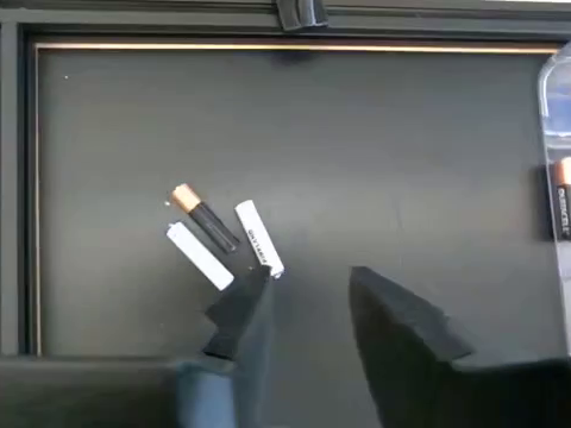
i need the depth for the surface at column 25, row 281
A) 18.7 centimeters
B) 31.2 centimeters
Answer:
A
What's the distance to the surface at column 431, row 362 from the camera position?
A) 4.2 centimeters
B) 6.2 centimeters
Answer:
B
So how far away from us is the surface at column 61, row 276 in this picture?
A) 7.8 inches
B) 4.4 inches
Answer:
A
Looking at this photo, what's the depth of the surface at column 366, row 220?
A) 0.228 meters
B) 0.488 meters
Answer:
A
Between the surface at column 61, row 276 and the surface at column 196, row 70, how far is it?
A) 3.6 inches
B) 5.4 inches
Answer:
B
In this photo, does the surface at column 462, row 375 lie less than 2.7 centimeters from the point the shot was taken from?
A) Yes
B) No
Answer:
B
